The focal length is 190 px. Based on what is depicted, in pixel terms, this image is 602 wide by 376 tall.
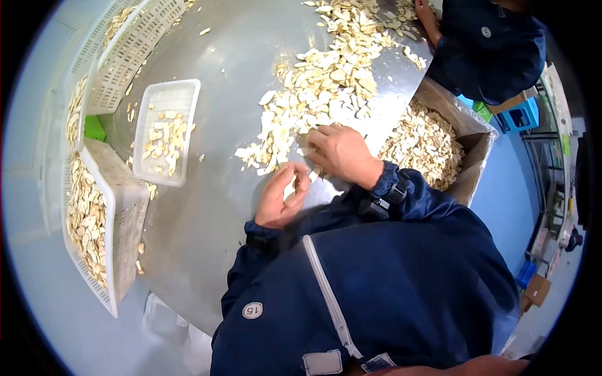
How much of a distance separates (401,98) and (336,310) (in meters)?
0.446

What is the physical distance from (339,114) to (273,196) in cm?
22.0

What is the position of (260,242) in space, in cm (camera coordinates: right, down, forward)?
(-7.0, 12.0, 36.4)

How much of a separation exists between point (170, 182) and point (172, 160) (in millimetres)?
55

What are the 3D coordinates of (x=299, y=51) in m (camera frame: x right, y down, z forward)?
(0.009, -0.308, 0.381)

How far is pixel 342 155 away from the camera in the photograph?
1.022ft

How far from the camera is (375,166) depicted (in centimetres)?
30.2

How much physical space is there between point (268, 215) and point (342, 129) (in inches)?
8.49

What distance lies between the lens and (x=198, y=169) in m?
0.418

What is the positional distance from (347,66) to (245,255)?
456mm

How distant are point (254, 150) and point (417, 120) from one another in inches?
23.24

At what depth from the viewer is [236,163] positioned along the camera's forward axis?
411mm

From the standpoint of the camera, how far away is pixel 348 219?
1.174 feet

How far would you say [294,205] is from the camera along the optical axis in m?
0.353

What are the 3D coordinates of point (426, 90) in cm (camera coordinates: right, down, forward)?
(50.5, -35.2, 55.5)

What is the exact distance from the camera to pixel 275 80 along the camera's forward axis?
15.49 inches

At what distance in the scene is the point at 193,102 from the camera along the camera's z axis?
1.226 feet

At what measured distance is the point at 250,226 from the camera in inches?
14.50
